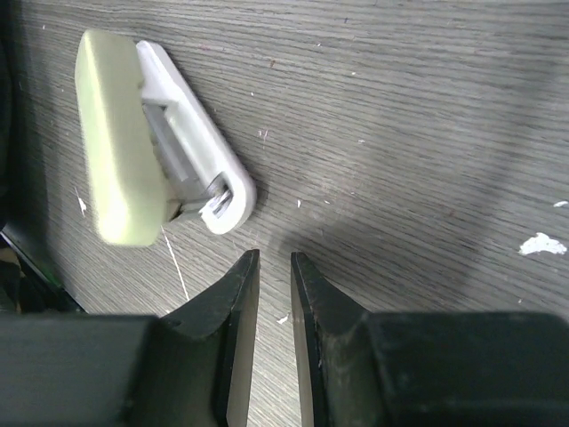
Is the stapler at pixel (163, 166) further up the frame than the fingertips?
Yes.
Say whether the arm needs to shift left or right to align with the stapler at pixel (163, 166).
Left, I think.
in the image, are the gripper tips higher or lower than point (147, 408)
The gripper tips are higher in the image.
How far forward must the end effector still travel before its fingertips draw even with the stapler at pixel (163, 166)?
Around 0.015 meters to go.
